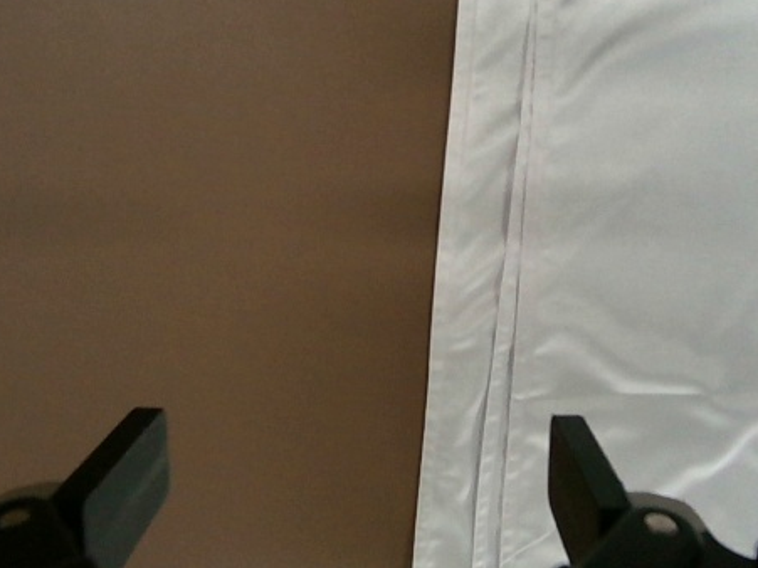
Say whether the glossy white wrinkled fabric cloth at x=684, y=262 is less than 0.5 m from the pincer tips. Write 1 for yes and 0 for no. 1
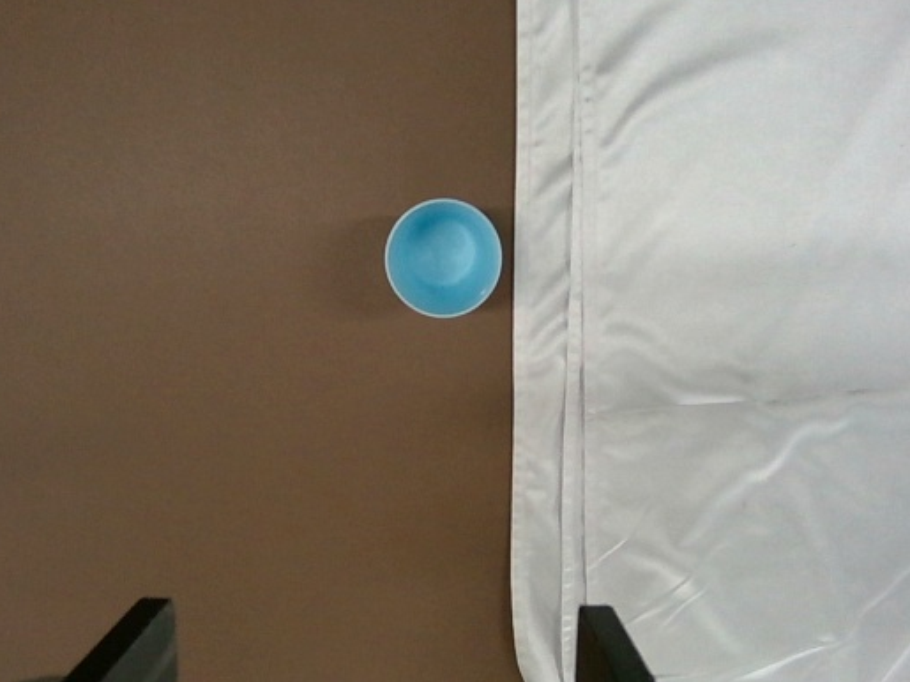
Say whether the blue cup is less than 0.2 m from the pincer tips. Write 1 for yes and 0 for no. 0
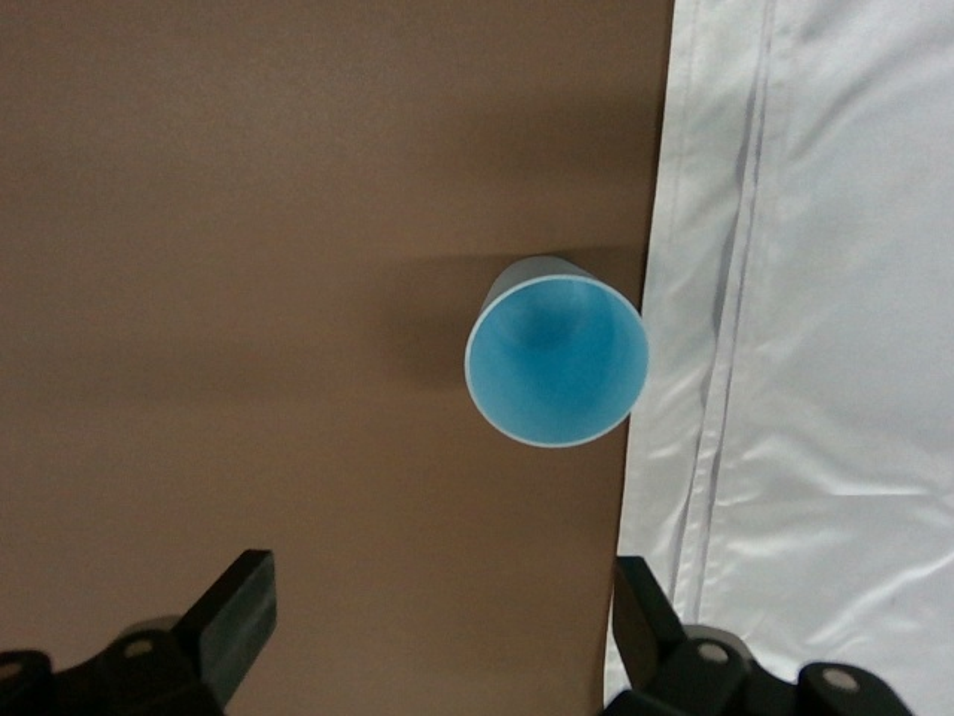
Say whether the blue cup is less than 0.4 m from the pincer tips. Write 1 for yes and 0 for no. 1
